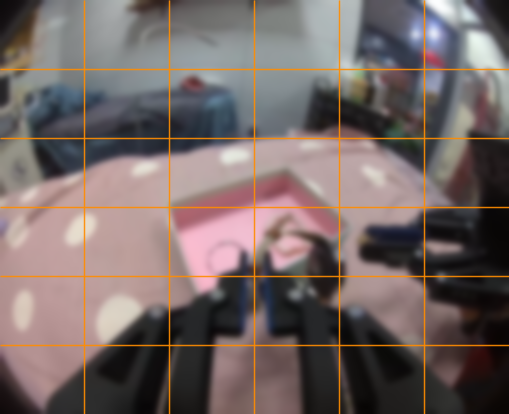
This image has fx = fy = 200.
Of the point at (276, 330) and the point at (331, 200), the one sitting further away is the point at (331, 200).
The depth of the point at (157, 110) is 65 cm.
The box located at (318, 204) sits 27 cm from the camera.
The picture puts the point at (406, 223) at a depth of 28 cm.
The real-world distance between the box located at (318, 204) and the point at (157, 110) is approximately 72 cm.
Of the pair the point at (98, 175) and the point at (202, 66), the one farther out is the point at (202, 66).
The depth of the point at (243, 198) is 31 cm.
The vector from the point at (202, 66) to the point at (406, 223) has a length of 145 cm.
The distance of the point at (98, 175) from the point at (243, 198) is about 33 cm.
